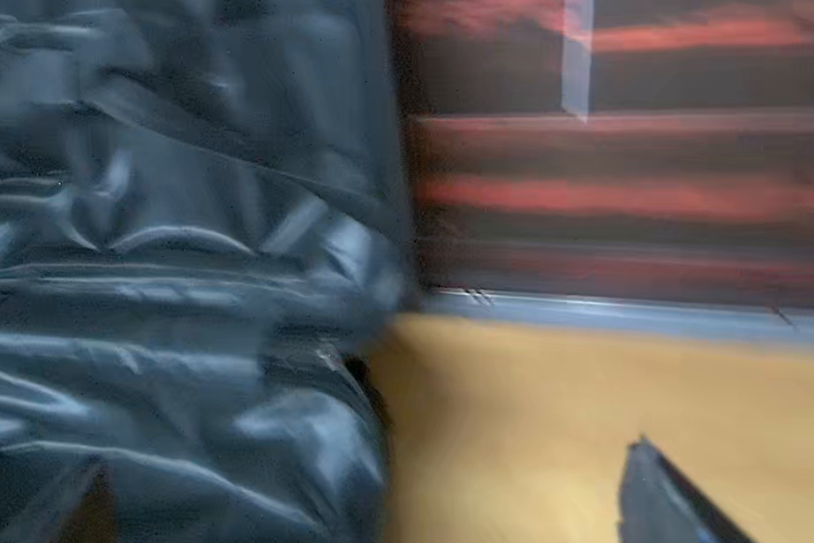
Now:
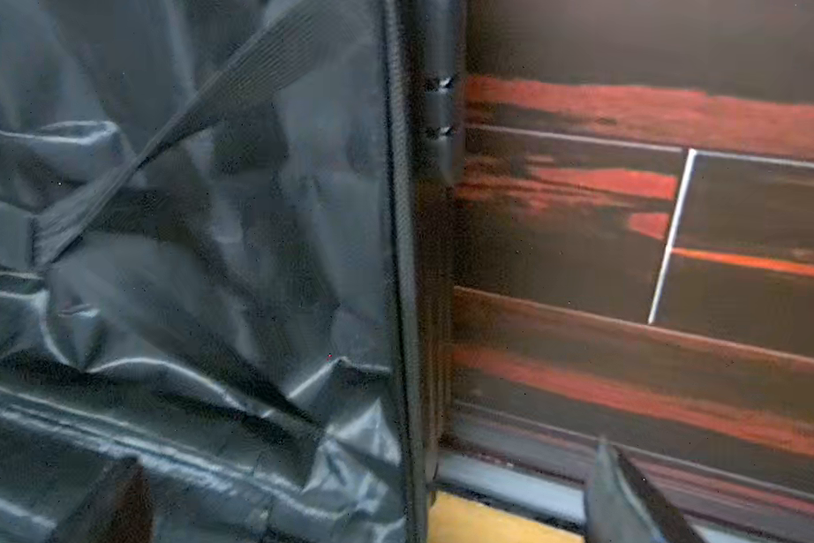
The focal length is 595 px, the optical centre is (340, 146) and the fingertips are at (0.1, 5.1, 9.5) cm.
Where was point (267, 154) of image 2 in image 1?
[253, 9]
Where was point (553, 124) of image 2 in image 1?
out of view
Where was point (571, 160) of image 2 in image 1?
out of view
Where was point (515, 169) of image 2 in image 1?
out of view
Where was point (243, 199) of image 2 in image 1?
[237, 49]
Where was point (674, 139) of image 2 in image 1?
out of view
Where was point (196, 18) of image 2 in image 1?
out of view
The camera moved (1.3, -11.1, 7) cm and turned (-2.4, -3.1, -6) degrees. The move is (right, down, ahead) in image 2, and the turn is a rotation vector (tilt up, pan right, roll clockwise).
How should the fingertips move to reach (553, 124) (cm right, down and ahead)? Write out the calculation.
In image 1: out of view, so can't triangulate
Depth: about 28.9 cm
Right of the camera = (x - centre x) * depth / focal length = (553 - 340) * 28.9 / 595 = 10.3 cm
Down from the camera = (y - centre y) * depth / focal length = (124 - 146) * 28.9 / 595 = -1.1 cm
Offset = (right, down, depth) - fingertips = (10.3, -1.1, 28.9) - (0.1, 5.1, 9.5) = (10.2, -6.2, 19.4) cm
Is that point where the fingertips would close? no
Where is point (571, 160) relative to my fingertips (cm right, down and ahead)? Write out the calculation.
In image 1: out of view, so can't triangulate
Depth: about 29.6 cm
Right of the camera = (x - centre x) * depth / focal length = (571 - 340) * 29.6 / 595 = 11.5 cm
Down from the camera = (y - centre y) * depth / focal length = (160 - 146) * 29.6 / 595 = 0.7 cm
Offset = (right, down, depth) - fingertips = (11.5, 0.7, 29.6) - (0.1, 5.1, 9.5) = (11.4, -4.4, 20.1) cm
Is that point where the fingertips would close? no
